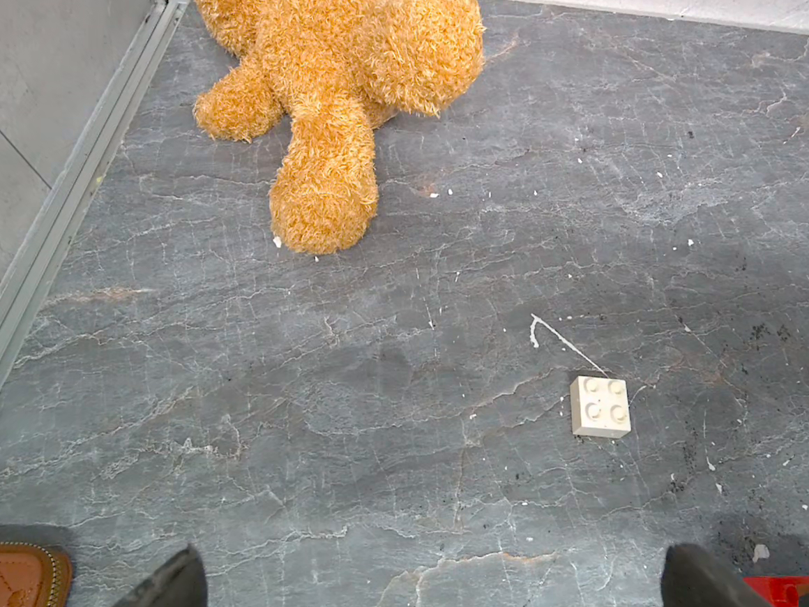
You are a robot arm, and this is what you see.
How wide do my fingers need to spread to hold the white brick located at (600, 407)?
3.5 cm.
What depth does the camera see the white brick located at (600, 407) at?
29.6 cm.
